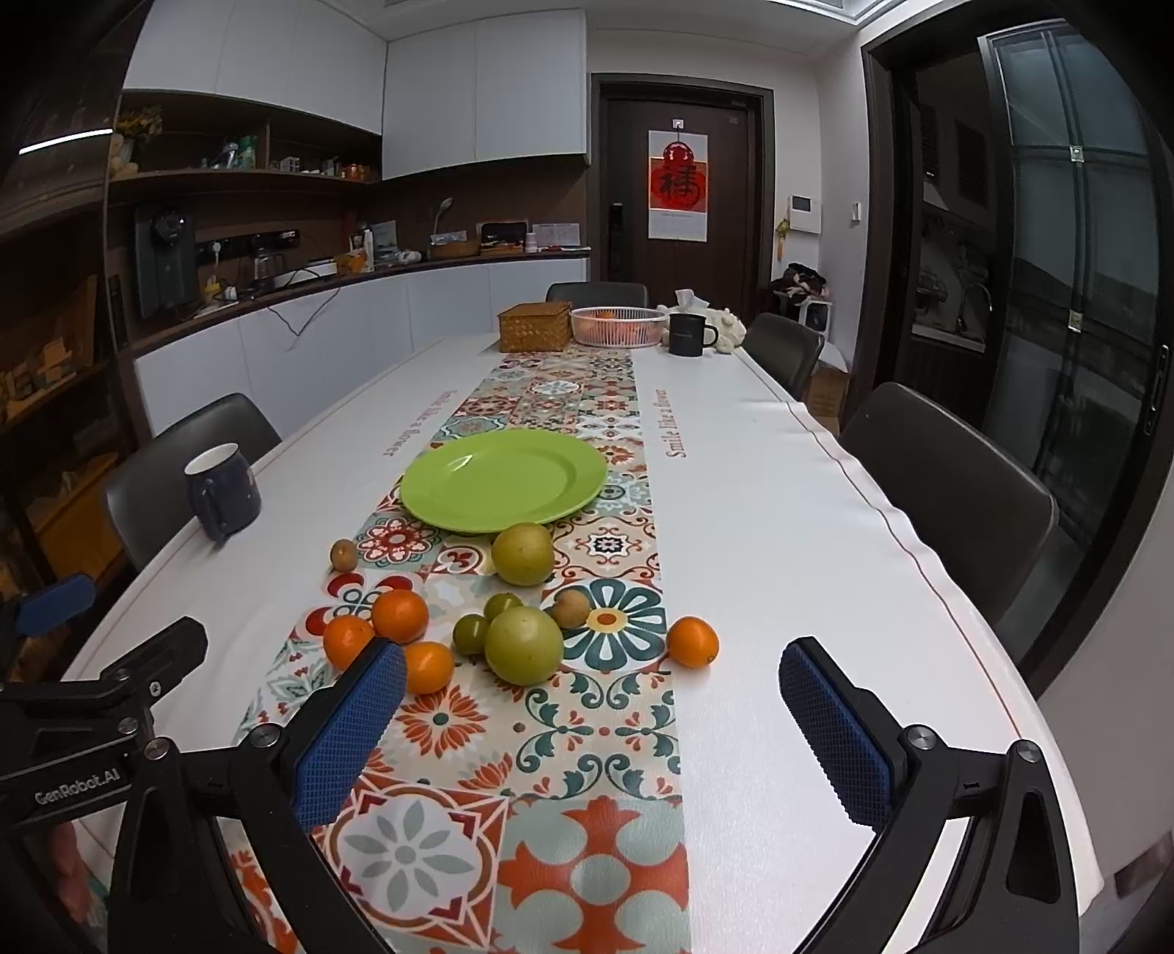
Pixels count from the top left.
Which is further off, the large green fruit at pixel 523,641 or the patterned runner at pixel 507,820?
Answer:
The large green fruit
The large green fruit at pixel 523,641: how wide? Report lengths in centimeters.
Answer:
About 4.7 cm
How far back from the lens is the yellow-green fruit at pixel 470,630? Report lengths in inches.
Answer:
About 11.0 in
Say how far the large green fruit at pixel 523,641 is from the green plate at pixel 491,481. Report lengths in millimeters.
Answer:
About 264 mm
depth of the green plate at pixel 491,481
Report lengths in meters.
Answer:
About 0.485 m
